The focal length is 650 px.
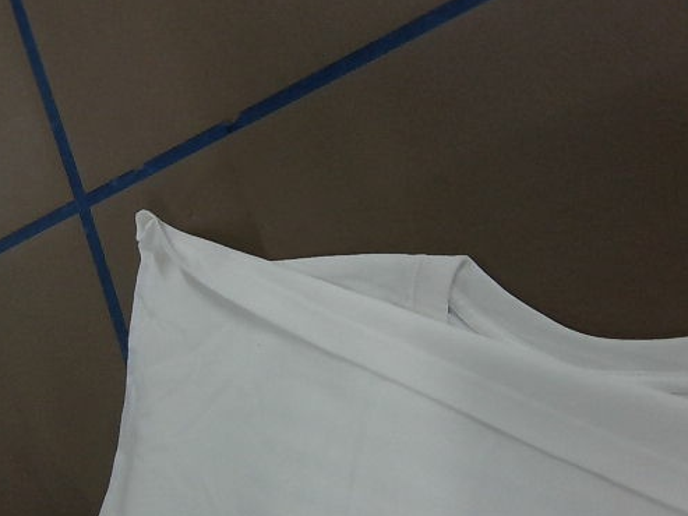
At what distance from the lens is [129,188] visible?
43.4 centimetres

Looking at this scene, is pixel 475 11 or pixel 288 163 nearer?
pixel 475 11

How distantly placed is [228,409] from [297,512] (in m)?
0.08

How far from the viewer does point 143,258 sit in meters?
0.42

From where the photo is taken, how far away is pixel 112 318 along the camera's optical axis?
0.44 meters

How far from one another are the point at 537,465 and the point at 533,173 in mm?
155

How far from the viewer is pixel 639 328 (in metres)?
0.33

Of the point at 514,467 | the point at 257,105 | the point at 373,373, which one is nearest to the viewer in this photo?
the point at 514,467

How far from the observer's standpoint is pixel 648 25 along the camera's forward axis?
1.087 feet

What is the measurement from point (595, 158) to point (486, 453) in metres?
0.17

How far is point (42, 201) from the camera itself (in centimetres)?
45.9

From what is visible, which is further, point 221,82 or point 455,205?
point 221,82

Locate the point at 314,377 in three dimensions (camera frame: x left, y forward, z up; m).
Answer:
(0.017, 0.382, -0.071)

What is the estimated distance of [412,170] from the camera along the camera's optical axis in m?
0.37

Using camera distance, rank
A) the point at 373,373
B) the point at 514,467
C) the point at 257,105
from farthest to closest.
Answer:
the point at 257,105, the point at 373,373, the point at 514,467

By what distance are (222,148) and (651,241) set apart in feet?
0.83

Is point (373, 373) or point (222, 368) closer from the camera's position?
point (373, 373)

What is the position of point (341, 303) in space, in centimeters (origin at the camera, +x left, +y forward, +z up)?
(0.2, 37.6, -2.7)

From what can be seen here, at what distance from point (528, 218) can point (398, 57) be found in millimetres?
118

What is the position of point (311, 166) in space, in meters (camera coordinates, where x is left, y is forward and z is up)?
(0.019, 0.390, 0.055)

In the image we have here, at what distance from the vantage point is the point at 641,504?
326 mm

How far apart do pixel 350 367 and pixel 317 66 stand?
181 millimetres

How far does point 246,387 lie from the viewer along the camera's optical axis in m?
0.40
